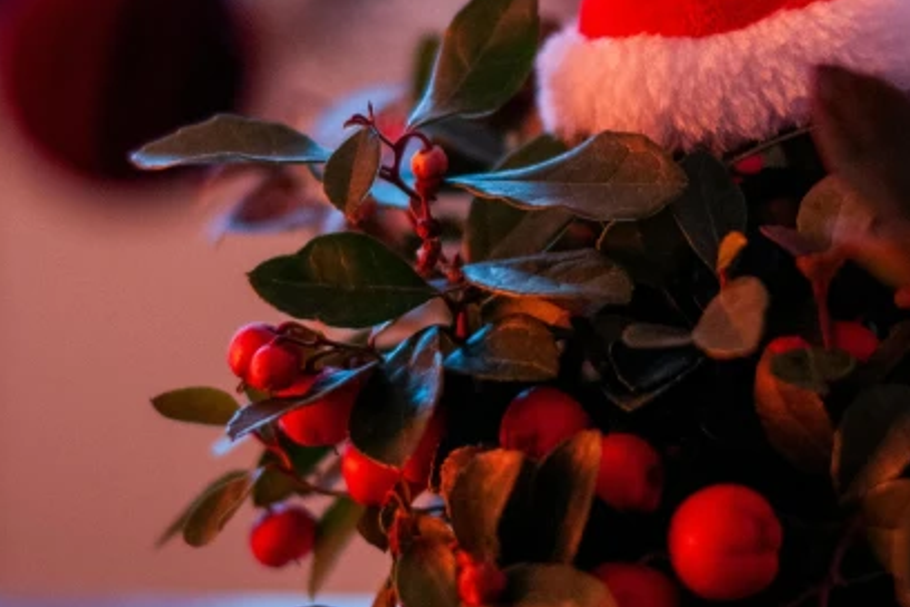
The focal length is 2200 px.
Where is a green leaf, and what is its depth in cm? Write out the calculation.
Pixel: (592, 179)
Edge pixels: (456, 184), (683, 175)
Span in pixels = sqrt((683 - 456)^2 + (184 - 175)^2) = 227 px
Actual span: about 2.2 cm
Depth = focal length * actual span / span in pixels = 2200 * 2.2 / 227 = 21.3 cm
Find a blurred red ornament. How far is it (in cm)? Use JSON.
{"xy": [112, 52], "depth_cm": 47.1}
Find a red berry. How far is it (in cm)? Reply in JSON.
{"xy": [725, 543], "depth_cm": 19.2}
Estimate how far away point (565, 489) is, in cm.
19.4
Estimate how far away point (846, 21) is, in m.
0.231
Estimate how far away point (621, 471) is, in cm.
20.2
